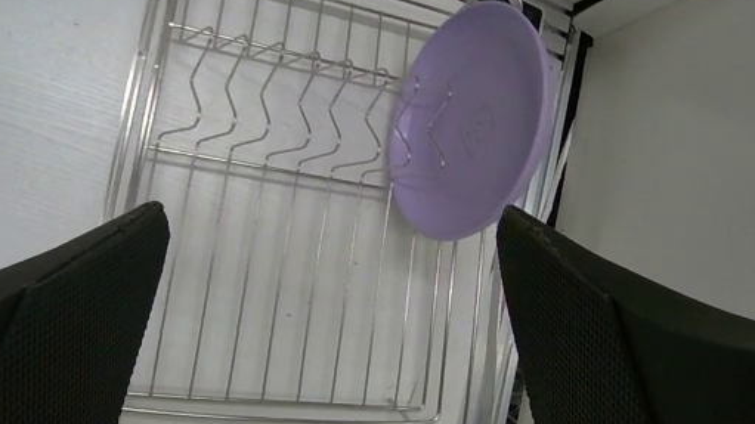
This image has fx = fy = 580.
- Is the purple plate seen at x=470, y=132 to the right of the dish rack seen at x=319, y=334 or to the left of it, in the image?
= right
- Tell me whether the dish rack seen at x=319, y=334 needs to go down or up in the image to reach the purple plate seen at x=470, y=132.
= up
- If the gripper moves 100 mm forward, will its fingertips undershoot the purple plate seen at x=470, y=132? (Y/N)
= Y
